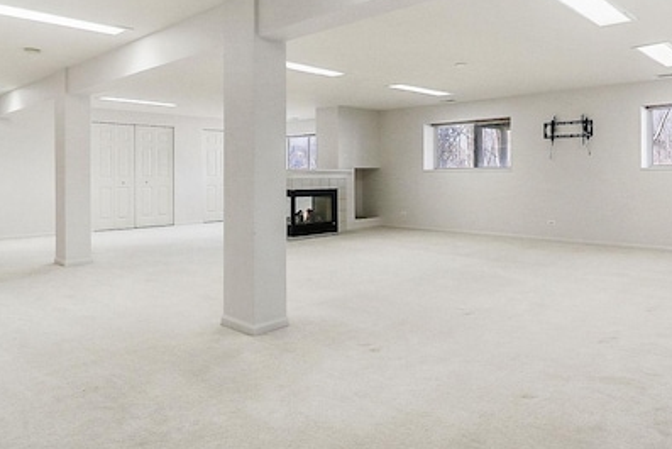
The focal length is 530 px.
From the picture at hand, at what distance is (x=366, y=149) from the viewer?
11.8m

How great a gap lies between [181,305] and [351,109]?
716cm

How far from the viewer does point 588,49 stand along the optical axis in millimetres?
5707

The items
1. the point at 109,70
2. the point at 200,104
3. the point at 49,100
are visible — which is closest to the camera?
the point at 109,70

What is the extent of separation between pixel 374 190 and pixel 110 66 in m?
6.85

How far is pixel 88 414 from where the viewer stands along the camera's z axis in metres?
2.97

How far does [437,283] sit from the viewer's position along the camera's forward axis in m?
5.76

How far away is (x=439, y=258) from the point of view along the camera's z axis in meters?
7.43

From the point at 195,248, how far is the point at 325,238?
2415 mm

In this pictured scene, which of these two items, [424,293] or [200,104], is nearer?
[424,293]

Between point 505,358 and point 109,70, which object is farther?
point 109,70

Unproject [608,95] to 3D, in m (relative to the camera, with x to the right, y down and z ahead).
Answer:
(4.46, -2.10, 8.07)

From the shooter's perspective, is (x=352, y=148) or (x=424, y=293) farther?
(x=352, y=148)

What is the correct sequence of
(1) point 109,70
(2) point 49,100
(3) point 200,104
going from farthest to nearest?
(3) point 200,104, (2) point 49,100, (1) point 109,70

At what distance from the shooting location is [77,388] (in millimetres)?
3328

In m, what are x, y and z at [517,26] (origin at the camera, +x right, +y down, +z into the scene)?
(1.76, -1.93, 4.85)

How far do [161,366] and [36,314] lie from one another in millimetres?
2098

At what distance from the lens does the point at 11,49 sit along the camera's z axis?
645 cm

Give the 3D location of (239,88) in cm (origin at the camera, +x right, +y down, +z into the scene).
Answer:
(-74, -107, 424)

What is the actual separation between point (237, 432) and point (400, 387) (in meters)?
0.91

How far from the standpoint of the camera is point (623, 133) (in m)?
7.95

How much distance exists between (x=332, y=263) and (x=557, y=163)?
4483 mm

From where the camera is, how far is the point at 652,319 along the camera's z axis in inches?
160
